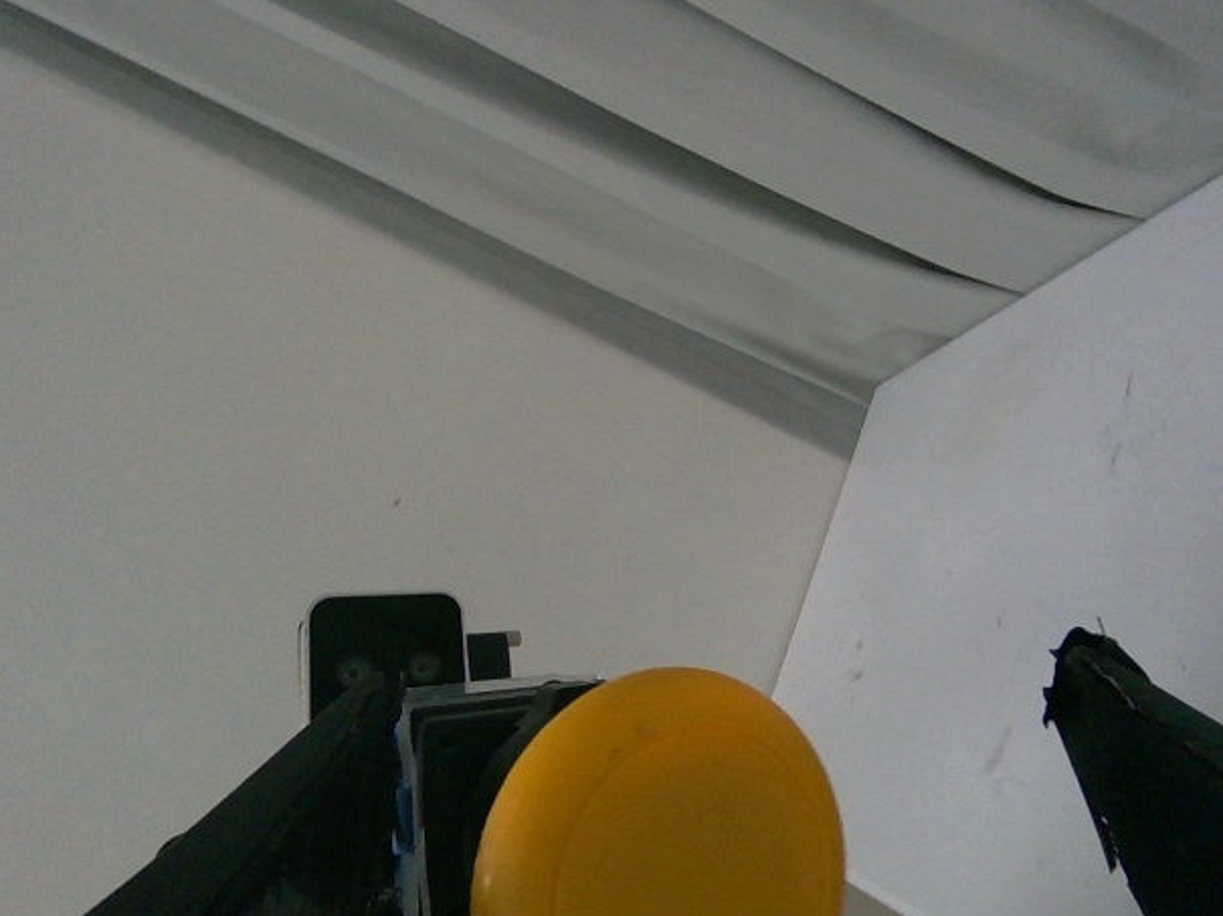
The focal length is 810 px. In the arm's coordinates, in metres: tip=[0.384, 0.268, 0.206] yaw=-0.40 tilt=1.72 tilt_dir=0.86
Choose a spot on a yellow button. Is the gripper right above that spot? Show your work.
Yellow button: at (660, 830)
Going straight down, the gripper lands: right of the picture
Error right in the picture ≈ -0.003 m
Error up in the picture ≈ -0.032 m
Picture right, in the arm's axes = (cos(yaw), sin(yaw)) = (cos(-0.40), sin(-0.40)) = (0.921, -0.389)
Picture up, in the arm's axes = (-sin(yaw), cos(yaw)) = (0.389, 0.921)
Move = error right × picture right + error up × picture up = -0.003 × (0.921, -0.389) + (-0.032) × (0.389, 0.921) = (-0.015, -0.028) m
Goal = tip + move = (0.384, 0.268) + (-0.015, -0.028) = (0.369, 0.240) m
Distance to move = √((-0.015)² + (-0.028)²) = 0.032 m
Lined up (within 0.02 m)? 0.032 ≥ 0.02, so no
